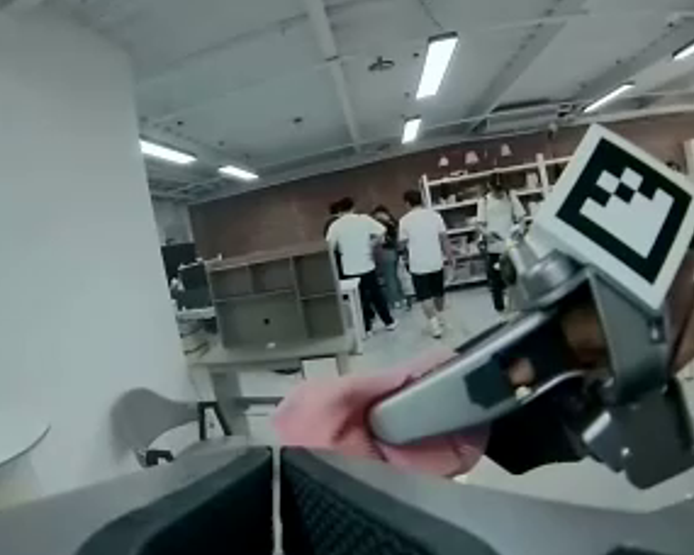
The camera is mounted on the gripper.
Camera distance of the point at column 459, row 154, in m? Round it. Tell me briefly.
5.0 meters from the camera.

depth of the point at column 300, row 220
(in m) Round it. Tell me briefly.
Its depth is about 4.9 meters.

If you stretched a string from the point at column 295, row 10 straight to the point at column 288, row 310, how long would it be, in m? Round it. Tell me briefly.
Roughly 2.0 meters.

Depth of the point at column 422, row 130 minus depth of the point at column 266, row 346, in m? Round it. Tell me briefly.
The point at column 422, row 130 is farther by 2.5 meters.

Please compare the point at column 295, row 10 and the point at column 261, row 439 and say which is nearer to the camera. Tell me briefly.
Pretty sure it's the point at column 295, row 10.

